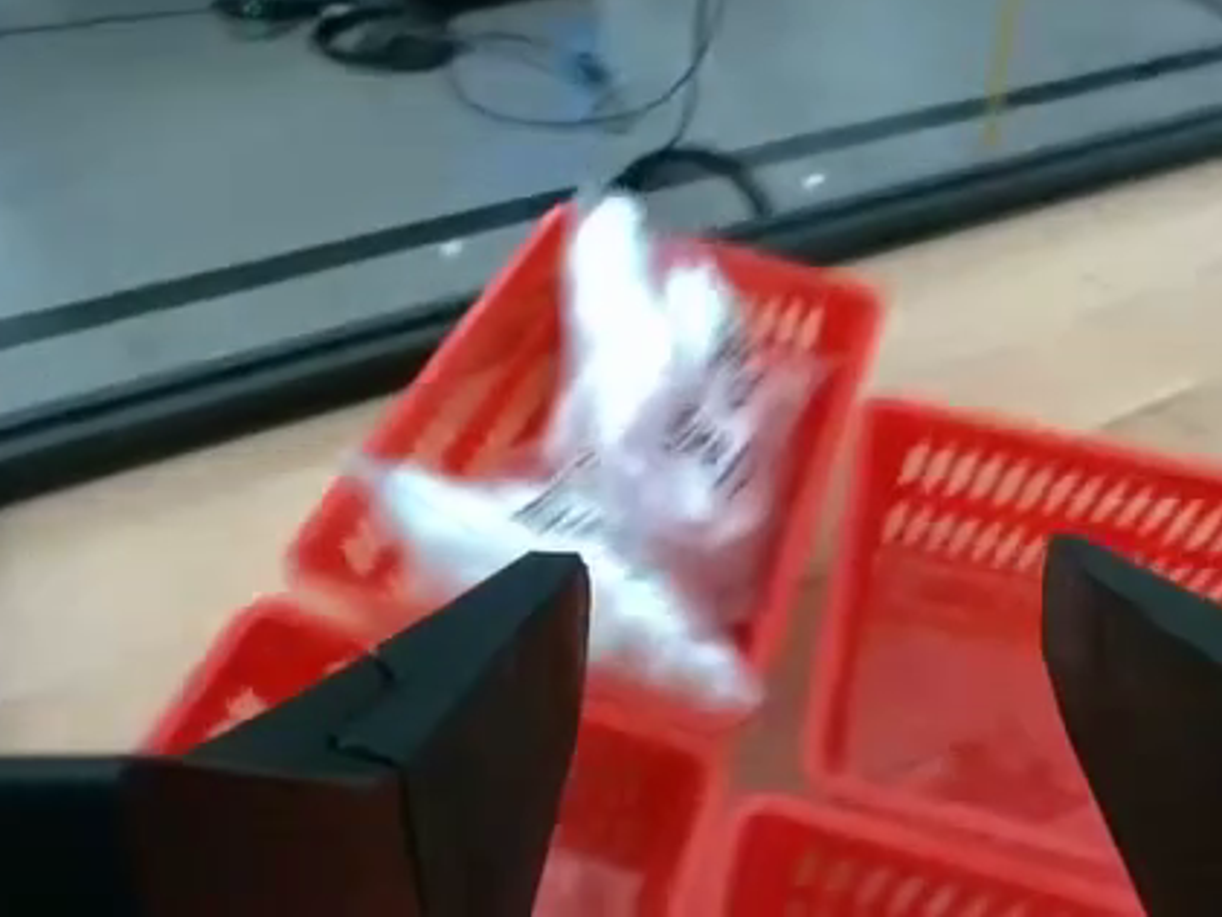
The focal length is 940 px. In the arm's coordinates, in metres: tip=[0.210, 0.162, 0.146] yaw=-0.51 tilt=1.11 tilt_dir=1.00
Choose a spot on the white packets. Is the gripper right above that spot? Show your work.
White packets: pixel (634, 439)
Spot straight below the gripper: (716, 851)
Offset right in the picture ~ -0.022 m
Offset up in the picture ~ 0.084 m
Picture right, in the arm's axes = (cos(yaw), sin(yaw)) = (cos(-0.51), sin(-0.51)) = (0.873, -0.488)
Picture up, in the arm's axes = (-sin(yaw), cos(yaw)) = (0.488, 0.873)
Move = offset right * picture right + offset up * picture up = -0.022 * (0.873, -0.488) + 0.084 * (0.488, 0.873) = (0.022, 0.084) m
Goal = tip + move = (0.210, 0.162) + (0.022, 0.084) = (0.232, 0.246) m
Length of the move = sqrt(0.022**2 + 0.084**2) = 0.087 m
Lined up (within 0.02 m)? 0.087 >= 0.02, so no
